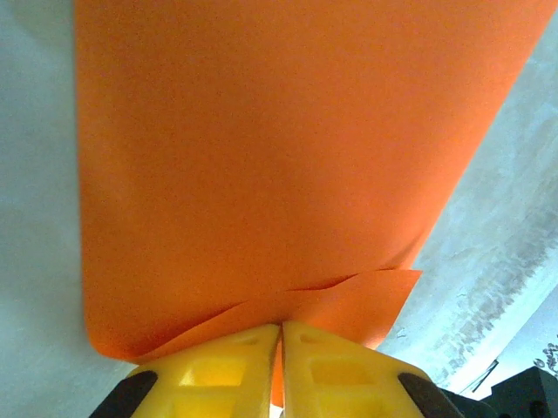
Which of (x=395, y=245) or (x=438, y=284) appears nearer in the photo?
(x=395, y=245)

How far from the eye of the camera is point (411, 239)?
0.348 feet

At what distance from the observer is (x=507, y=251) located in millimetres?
202

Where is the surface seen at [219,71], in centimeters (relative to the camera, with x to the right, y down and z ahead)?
(-0.7, -1.9, 4.7)

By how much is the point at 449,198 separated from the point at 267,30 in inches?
3.61

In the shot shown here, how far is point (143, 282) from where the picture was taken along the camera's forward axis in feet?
0.193

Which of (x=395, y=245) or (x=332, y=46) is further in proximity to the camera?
(x=395, y=245)

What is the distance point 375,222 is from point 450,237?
0.061 meters

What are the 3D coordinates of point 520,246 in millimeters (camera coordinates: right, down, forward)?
(156, 22, 214)

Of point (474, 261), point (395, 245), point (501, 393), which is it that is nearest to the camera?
point (395, 245)

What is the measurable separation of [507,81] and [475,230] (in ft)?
0.248

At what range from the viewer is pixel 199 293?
68mm

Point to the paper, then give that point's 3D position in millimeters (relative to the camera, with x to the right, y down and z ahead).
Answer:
(262, 157), at (-2, -9, 59)

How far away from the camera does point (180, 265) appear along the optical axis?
0.061m

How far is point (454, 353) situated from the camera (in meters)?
0.284

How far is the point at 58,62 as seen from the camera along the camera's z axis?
0.036 m

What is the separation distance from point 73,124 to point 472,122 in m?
0.094

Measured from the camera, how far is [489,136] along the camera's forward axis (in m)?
0.107
